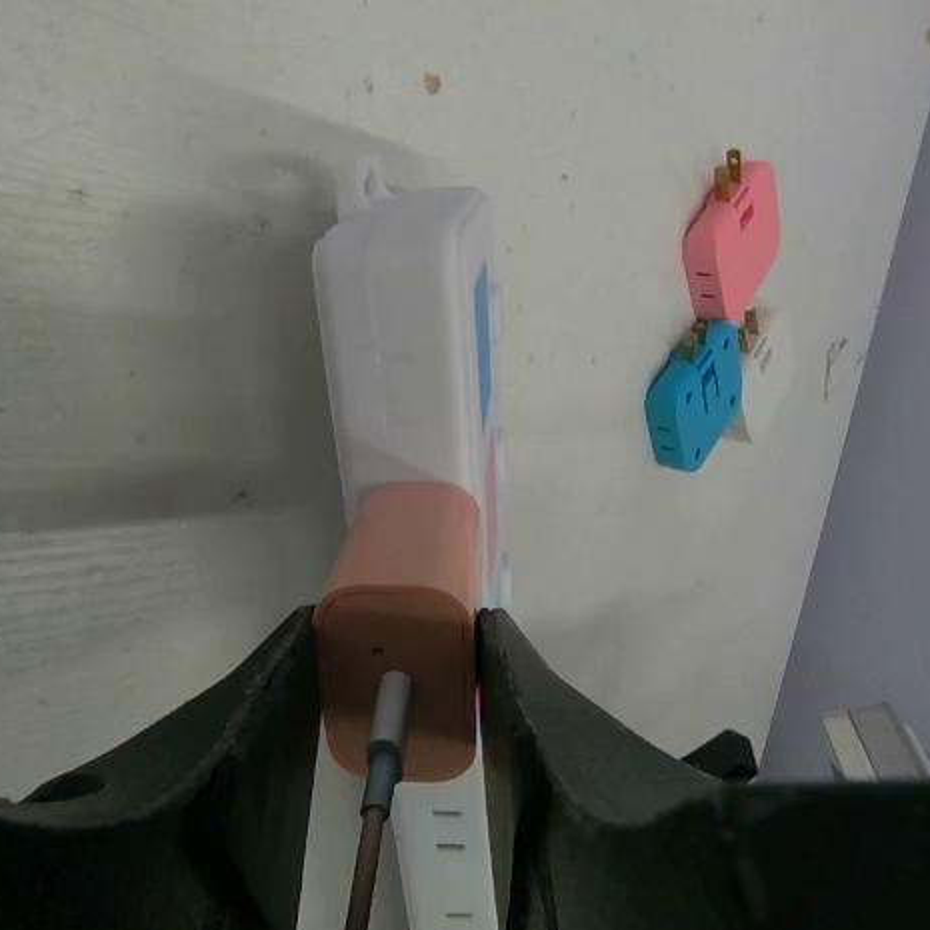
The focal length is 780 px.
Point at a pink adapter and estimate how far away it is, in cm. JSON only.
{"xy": [733, 235], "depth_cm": 34.9}
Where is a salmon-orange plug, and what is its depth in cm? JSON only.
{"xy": [401, 637], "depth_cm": 12.7}
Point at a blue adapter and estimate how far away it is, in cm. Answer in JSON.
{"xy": [693, 397], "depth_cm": 35.8}
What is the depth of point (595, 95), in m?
0.271
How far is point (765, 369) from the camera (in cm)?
41.8
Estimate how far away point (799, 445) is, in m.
0.549
